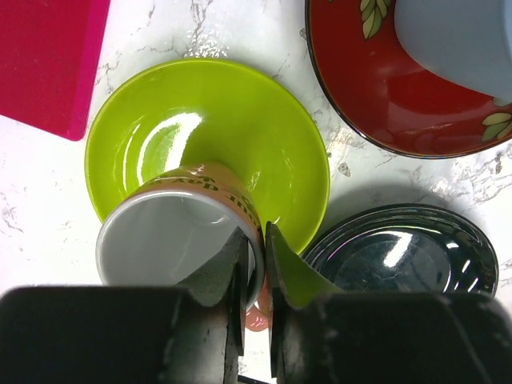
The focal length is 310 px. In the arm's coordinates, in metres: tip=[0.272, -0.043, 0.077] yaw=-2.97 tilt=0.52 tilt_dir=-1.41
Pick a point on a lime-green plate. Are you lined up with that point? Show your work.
Lime-green plate: pixel (190, 111)
Going straight down, the gripper lands at: (257, 232)
Error right in the picture ≈ -0.039 m
Error up in the picture ≈ 0.049 m
Picture right, in the arm's axes = (cos(yaw), sin(yaw)) = (cos(-2.97), sin(-2.97)) = (-0.985, -0.171)
Picture up, in the arm's axes = (-sin(yaw), cos(yaw)) = (0.171, -0.985)
Move = error right × picture right + error up × picture up = -0.039 × (-0.985, -0.171) + 0.049 × (0.171, -0.985) = (0.047, -0.042) m
Goal = tip + move = (0.272, -0.043) + (0.047, -0.042) = (0.319, -0.085) m
Length of the move = √(0.047² + (-0.042)²) = 0.063 m
Lined up (within 0.02 m)? 0.063 ≥ 0.02, so no
